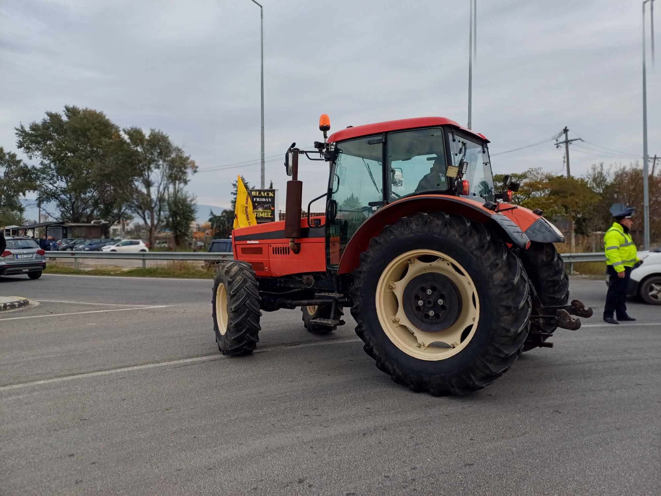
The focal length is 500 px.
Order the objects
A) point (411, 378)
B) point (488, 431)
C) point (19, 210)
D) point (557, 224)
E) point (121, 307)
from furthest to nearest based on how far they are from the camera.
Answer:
point (19, 210) > point (557, 224) > point (121, 307) > point (411, 378) > point (488, 431)

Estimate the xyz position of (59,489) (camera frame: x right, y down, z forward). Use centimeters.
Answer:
(-149, 133, 274)

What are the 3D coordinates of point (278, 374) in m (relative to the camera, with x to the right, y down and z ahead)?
(-0.52, 1.25, 4.91)

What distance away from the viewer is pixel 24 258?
1725 cm

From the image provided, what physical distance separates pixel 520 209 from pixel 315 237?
2.10 meters

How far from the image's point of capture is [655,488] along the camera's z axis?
106 inches

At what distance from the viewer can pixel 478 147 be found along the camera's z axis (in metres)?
5.24

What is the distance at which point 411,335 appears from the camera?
439 centimetres

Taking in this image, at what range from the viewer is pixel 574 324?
4219 mm

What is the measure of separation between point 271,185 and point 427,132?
65.2 ft

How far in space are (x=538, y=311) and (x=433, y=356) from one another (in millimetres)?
1258

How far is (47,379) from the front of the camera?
16.2 ft

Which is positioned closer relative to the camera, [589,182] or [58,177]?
[589,182]

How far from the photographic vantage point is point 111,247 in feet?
130

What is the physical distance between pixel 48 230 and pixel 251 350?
189 ft

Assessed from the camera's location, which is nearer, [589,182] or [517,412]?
[517,412]

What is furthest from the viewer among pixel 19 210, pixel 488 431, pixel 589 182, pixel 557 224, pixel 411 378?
pixel 19 210

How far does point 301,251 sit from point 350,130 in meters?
1.46

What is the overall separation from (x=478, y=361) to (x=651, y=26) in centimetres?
2168

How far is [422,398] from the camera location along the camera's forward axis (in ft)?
13.2

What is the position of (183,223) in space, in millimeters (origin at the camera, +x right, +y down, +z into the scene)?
(-13632, -2249, 46031)

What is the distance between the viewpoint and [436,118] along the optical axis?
4.47 meters

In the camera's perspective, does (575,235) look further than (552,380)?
Yes
